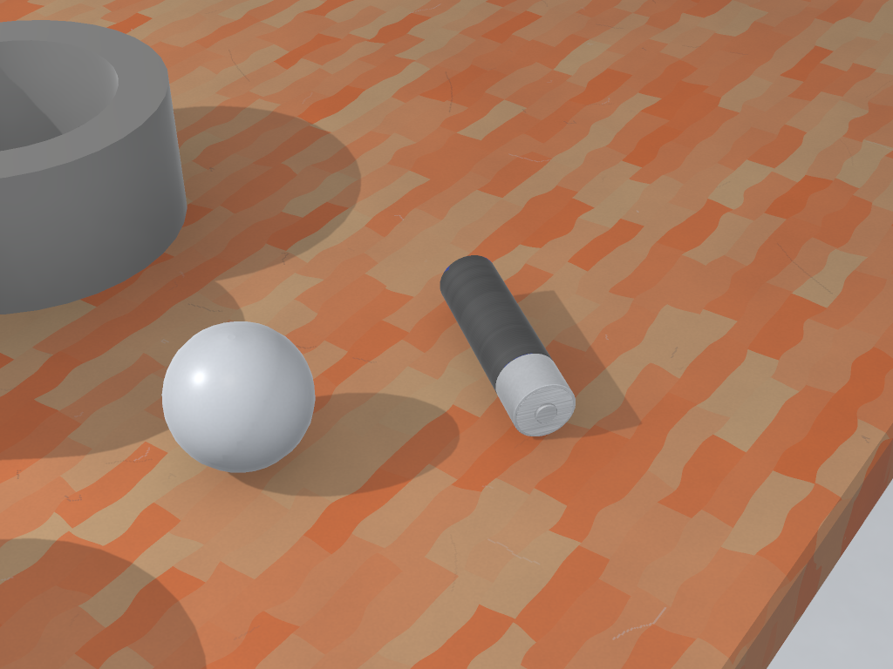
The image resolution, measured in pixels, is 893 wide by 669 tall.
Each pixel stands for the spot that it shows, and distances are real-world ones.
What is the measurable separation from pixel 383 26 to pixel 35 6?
0.156 m

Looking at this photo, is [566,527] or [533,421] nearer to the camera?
[566,527]

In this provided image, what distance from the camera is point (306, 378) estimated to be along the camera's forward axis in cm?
35.1

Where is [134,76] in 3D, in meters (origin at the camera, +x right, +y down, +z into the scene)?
(-0.101, -0.084, 0.441)

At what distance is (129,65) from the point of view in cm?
44.6

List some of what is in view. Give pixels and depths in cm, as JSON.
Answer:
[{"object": "battery", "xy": [507, 347], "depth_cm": 37.7}]

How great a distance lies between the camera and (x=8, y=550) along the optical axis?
341mm

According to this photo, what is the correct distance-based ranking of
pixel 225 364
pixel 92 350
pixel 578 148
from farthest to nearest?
1. pixel 578 148
2. pixel 92 350
3. pixel 225 364

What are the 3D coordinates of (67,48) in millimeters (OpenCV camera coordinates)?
(-129, -97, 461)

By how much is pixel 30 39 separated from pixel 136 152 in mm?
79

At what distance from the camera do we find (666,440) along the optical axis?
372 millimetres

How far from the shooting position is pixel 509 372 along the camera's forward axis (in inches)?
14.60

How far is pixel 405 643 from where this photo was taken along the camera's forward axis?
317mm

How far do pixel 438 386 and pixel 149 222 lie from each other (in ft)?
0.373

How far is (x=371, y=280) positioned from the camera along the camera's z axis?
1.418ft

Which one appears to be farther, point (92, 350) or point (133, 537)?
point (92, 350)

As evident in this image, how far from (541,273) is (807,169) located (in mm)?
117

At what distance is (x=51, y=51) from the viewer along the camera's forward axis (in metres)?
0.464
